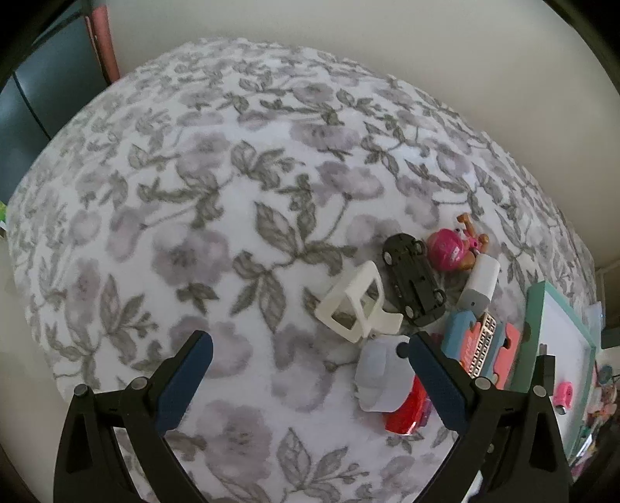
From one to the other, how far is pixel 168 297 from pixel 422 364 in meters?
0.176

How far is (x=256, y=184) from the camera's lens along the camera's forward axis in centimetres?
20.2

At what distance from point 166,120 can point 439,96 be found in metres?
0.472

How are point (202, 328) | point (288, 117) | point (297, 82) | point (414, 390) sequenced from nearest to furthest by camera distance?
1. point (414, 390)
2. point (202, 328)
3. point (288, 117)
4. point (297, 82)

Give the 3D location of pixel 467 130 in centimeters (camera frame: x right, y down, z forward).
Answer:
(26.9, -23.2, 29.0)

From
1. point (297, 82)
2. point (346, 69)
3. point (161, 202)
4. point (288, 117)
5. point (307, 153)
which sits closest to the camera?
point (161, 202)

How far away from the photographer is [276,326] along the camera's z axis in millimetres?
165

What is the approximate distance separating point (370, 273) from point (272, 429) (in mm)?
130

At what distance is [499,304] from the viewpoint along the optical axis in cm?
18.9

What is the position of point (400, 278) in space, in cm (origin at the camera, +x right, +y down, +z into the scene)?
(6.6, 0.9, 16.3)

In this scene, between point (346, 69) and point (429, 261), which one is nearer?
point (429, 261)

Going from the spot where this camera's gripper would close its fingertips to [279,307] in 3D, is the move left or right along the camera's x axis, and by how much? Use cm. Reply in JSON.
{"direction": "left", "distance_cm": 2.1}

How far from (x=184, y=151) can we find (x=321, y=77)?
0.808 ft

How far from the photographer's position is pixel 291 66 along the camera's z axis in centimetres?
30.0

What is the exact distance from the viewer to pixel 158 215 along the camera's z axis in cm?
18.3

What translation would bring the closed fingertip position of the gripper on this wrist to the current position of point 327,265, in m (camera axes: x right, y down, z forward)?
(0.015, -0.035, 0.054)

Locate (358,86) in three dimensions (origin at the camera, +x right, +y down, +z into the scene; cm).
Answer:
(7.7, -28.3, 29.0)

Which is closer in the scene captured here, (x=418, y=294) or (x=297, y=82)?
(x=418, y=294)

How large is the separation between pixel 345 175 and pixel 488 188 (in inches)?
7.96

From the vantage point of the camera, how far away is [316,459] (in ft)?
0.435

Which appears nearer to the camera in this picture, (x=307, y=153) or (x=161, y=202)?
(x=161, y=202)

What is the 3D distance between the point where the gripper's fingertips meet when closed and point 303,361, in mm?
43

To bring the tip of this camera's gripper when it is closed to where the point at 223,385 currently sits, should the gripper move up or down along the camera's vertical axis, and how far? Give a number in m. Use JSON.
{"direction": "down", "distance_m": 0.050}

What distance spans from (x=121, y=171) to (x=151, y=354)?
0.692 ft

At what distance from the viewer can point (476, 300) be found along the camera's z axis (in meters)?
0.158

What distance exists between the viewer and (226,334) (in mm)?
159

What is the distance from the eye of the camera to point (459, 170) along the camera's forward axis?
0.237 metres
